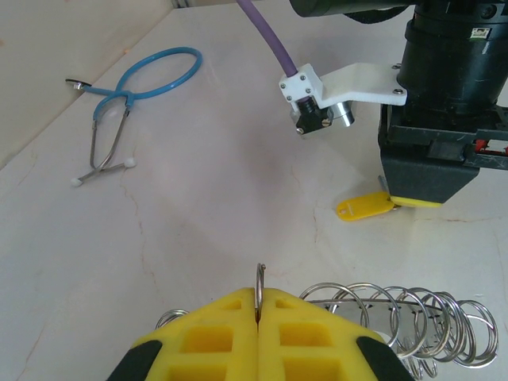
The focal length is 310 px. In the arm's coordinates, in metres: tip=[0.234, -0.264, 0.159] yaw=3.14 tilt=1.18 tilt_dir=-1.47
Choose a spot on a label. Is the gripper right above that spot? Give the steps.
Label: at (480, 33)
Spot straight below the gripper: below the image
Gap right in the image ~ 0.109 m
Gap up in the image ~ 0.113 m
Image right, in the arm's axes = (cos(yaw), sin(yaw)) = (cos(3.14), sin(3.14)) = (-1.000, 0.002)
Image up, in the arm's axes = (-sin(yaw), cos(yaw)) = (-0.002, -1.000)
Move = gap right * image right + gap up * image up = 0.109 * (-1.000, 0.002) + 0.113 * (-0.002, -1.000) = (-0.109, -0.113) m
Goal = tip + move = (0.234, -0.264) + (-0.109, -0.113) = (0.125, -0.377) m
Distance to move = sqrt((-0.109)**2 + (-0.113)**2) = 0.157 m
Lined up (within 0.02 m)? 0.157 >= 0.02, so no
